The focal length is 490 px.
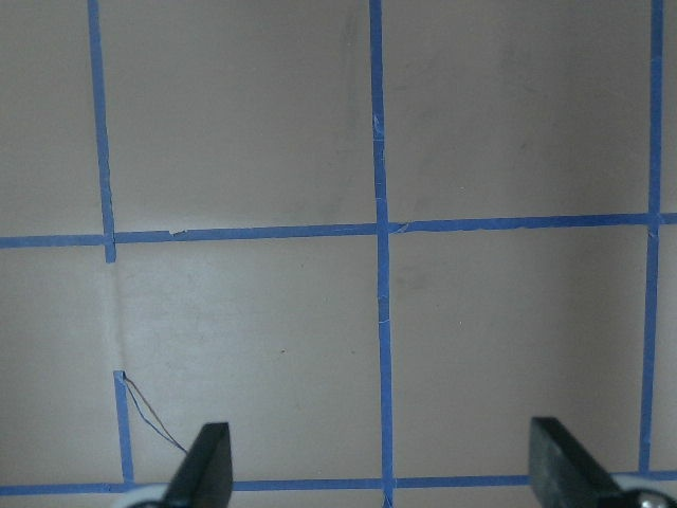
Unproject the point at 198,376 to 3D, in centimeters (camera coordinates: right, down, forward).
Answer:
(-13.2, 11.3, 45.5)

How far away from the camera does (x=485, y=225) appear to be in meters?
0.43

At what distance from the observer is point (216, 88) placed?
427mm

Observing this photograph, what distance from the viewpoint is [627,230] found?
43.1cm

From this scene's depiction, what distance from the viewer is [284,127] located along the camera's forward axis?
429 mm

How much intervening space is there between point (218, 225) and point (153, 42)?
16.6 centimetres

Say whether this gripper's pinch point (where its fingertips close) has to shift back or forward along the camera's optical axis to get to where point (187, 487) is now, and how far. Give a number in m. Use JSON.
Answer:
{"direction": "back", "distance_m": 0.049}

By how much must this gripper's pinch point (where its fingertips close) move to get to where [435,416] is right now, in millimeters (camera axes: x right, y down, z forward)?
(75, 92, 293)

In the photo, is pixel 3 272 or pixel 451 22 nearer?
pixel 451 22

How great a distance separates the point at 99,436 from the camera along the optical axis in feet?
1.52

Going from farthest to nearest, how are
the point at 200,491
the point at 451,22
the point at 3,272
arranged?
the point at 3,272, the point at 451,22, the point at 200,491

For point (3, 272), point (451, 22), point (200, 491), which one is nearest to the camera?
point (200, 491)

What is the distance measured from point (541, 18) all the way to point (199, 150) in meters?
0.31

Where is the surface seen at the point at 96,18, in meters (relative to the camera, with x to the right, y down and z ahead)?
(-0.210, -0.203, 0.422)

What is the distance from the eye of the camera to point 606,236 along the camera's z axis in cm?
43.2

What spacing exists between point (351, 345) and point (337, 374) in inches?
1.17

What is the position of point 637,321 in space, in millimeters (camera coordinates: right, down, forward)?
(266, 60, 439)

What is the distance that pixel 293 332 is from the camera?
44.8 cm

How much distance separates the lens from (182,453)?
463mm

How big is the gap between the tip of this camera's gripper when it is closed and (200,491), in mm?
64

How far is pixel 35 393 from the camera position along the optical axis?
0.46 meters

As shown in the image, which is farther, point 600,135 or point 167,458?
point 167,458

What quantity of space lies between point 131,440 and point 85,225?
8.07 inches

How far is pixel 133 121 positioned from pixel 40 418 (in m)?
0.29

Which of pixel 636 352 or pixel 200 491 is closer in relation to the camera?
pixel 200 491

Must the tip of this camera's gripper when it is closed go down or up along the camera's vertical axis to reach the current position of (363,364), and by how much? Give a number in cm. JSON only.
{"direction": "down", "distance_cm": 4.3}

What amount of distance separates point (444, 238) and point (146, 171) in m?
0.27
